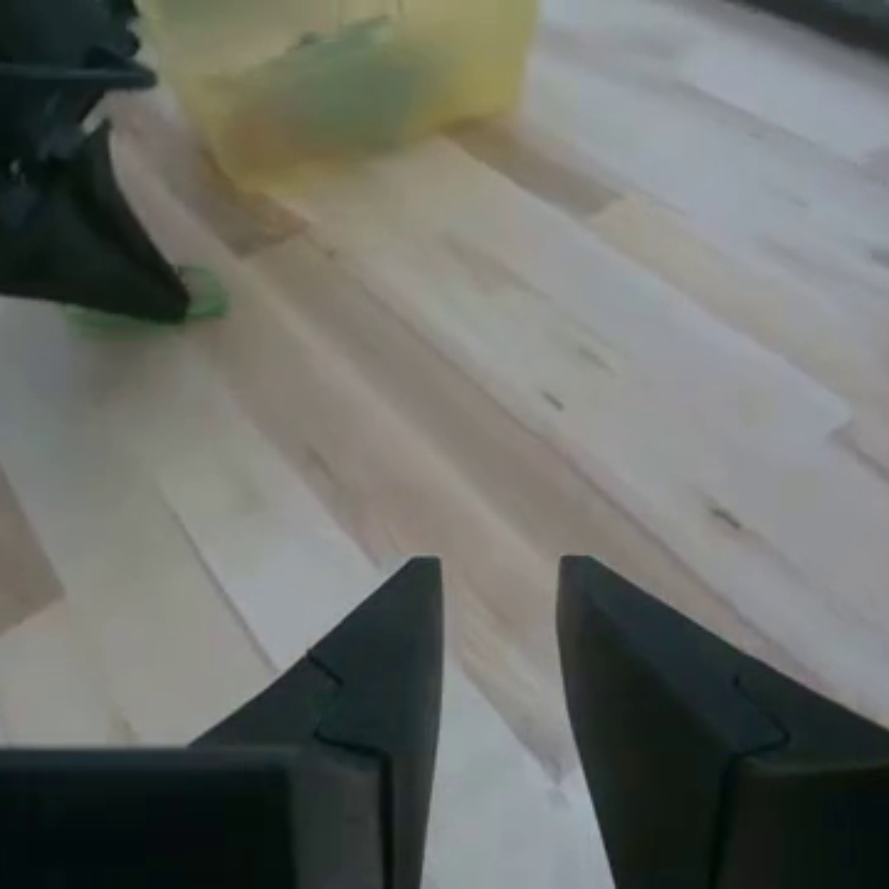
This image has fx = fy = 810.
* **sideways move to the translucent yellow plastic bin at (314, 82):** Left by 63 mm
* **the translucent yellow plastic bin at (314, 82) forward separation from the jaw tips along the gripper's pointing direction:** 318 mm
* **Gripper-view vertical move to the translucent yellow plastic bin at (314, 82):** Up
